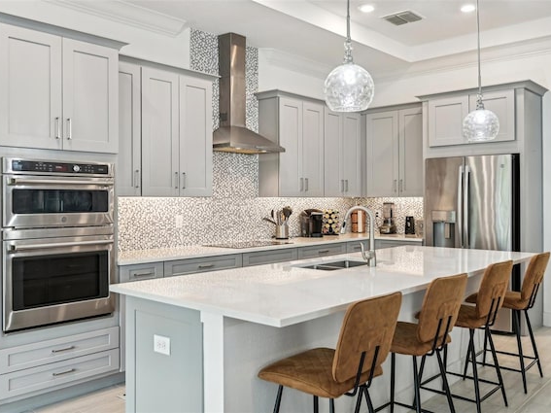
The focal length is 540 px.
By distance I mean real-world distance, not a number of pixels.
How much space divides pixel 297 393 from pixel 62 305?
5.87ft

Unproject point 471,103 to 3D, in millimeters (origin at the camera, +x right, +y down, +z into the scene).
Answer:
(2015, -1057, 5488)

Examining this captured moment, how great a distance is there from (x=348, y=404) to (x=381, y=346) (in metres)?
0.80

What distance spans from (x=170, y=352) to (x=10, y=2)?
2786mm

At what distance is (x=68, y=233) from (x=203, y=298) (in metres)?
1.60

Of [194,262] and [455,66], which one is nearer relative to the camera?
[194,262]

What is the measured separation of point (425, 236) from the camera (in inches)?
227

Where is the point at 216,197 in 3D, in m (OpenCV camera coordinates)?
(-0.59, -0.09, 5.34)

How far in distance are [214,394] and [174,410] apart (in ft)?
1.12

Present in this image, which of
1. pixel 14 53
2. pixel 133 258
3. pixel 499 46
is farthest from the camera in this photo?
pixel 499 46

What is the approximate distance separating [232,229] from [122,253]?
1.38 metres

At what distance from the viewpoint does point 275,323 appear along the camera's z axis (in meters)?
1.99

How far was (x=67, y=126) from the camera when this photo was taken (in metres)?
3.57

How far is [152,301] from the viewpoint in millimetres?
2601

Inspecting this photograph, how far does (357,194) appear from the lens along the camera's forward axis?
6.62 meters

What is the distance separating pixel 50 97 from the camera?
350cm

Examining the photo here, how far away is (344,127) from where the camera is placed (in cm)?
647

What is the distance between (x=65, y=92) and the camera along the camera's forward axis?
3.57 m

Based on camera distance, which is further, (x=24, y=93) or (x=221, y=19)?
(x=221, y=19)

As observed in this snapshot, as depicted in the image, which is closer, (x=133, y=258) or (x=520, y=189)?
(x=133, y=258)

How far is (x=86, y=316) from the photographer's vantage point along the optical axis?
3.67m

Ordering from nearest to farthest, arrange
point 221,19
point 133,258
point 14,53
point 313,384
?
point 313,384 → point 14,53 → point 133,258 → point 221,19

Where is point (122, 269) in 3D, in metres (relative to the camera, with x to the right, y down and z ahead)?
(-1.09, 0.45, 3.86)
